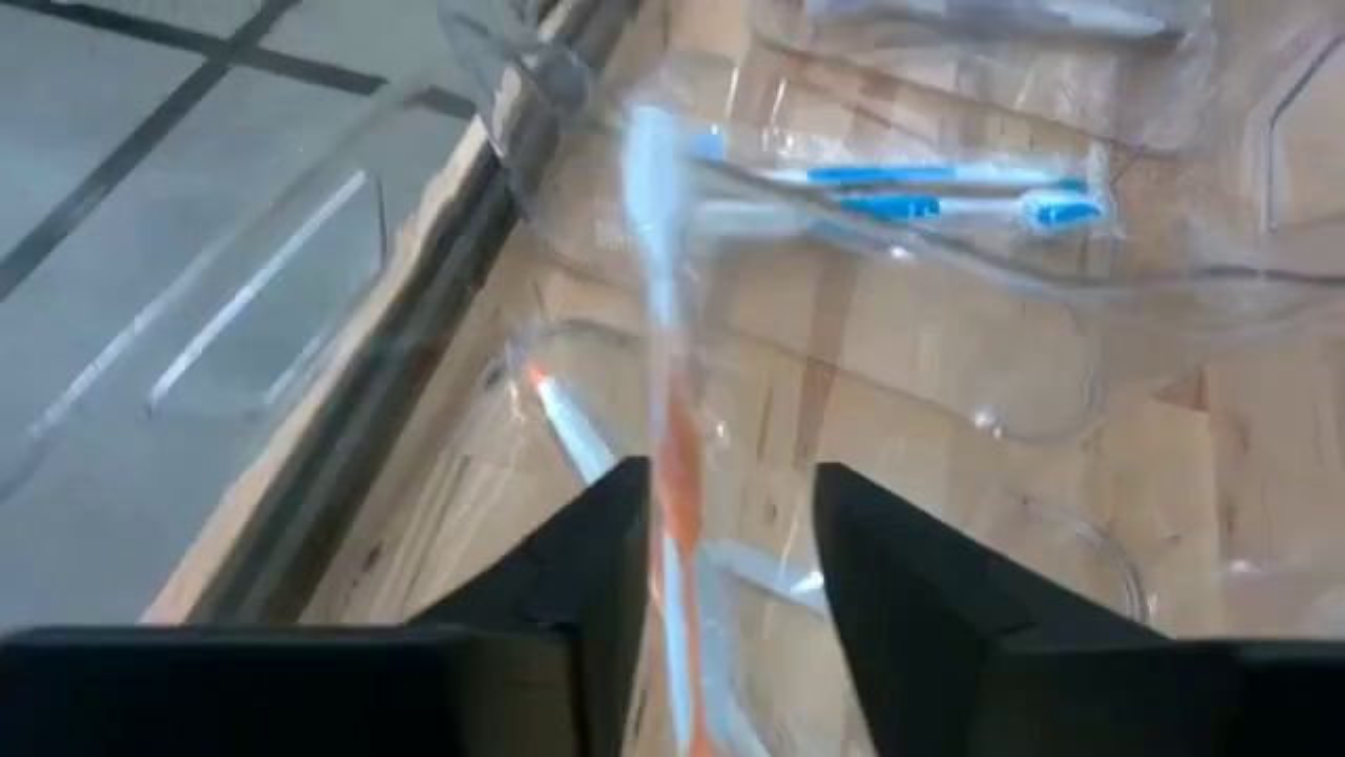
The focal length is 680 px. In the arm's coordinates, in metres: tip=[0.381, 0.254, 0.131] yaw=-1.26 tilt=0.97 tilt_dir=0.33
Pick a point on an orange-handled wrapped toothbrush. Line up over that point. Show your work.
Orange-handled wrapped toothbrush: pixel (677, 451)
Going straight down, the gripper lands at: (725, 668)
Offset right in the picture ≈ -0.013 m
Offset up in the picture ≈ 0.069 m
Picture right, in the arm's axes = (cos(yaw), sin(yaw)) = (cos(-1.26), sin(-1.26)) = (0.306, -0.952)
Picture up, in the arm's axes = (-sin(yaw), cos(yaw)) = (0.952, 0.306)
Move = offset right · picture right + offset up · picture up = -0.013 · (0.306, -0.952) + 0.069 · (0.952, 0.306) = (0.062, 0.033) m
Goal = tip + move = (0.381, 0.254) + (0.062, 0.033) = (0.443, 0.287) m
Distance to move = √(0.062² + 0.033²) = 0.070 m
Lined up before moving (within 0.02 m)? 0.070 ≥ 0.02, so no
